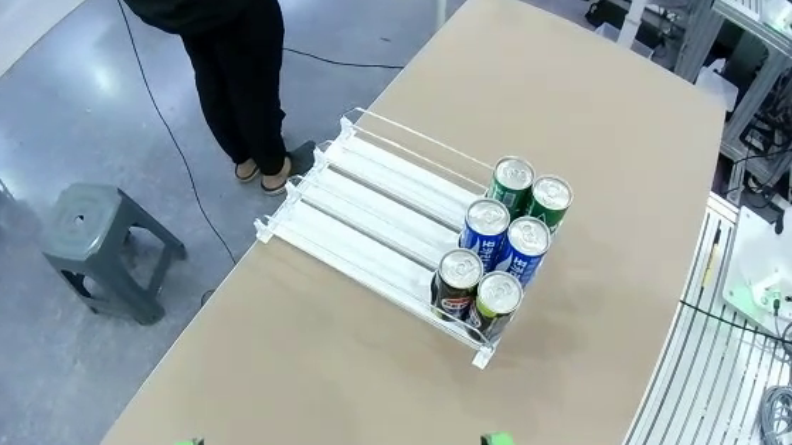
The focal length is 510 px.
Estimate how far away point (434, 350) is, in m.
0.66
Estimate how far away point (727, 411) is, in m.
0.70
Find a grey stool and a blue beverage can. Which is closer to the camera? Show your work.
Grey stool: at (85, 233), depth ≈ 136.0 cm
Blue beverage can: at (482, 234), depth ≈ 57.0 cm
Comparison: 57.0 < 136.0
Closer: blue beverage can
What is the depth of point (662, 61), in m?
2.00
